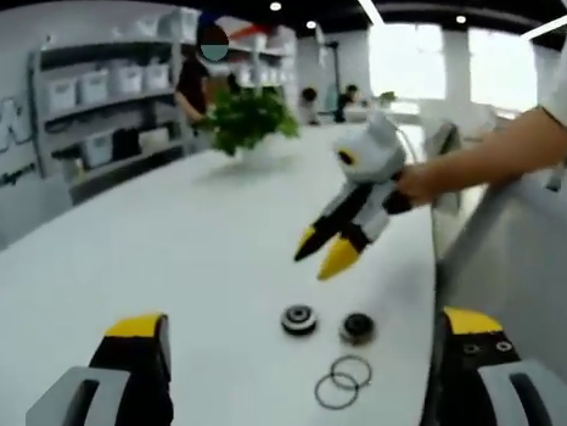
The surface at [381, 206] lies at a distance from the surface at [313, 291] of about 16.5 cm.
In this image, the depth of the surface at [343, 291] is roughly 35.0 cm.
The surface at [247, 384] sits 23.4 cm from the camera.
By my estimate, the surface at [381, 206] is 26.4 cm from the camera.
Along the camera's viewing axis, the surface at [483, 107] is 364.2 cm out.
